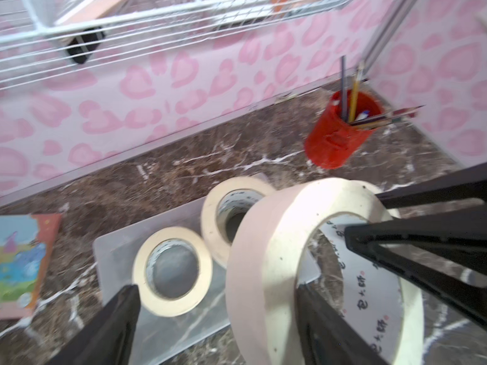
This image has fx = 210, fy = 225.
From fingertips to the red cup, what's the distance, in centimetres? Return JSON.

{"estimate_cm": 37.3}

